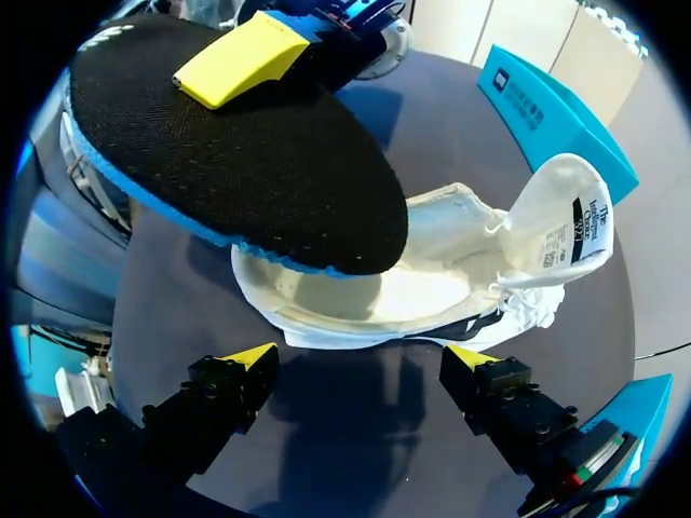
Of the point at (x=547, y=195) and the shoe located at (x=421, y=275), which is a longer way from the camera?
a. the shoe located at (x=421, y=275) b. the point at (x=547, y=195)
a. the shoe located at (x=421, y=275)

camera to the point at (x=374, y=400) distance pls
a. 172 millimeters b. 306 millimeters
a. 172 millimeters

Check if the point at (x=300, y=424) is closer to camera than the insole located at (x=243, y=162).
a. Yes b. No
b. No

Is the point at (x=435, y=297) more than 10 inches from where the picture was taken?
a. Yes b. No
b. No

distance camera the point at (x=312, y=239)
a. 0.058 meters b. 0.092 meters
a. 0.058 meters

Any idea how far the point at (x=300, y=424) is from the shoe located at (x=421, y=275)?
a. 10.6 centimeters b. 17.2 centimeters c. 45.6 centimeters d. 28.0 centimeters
b. 17.2 centimeters

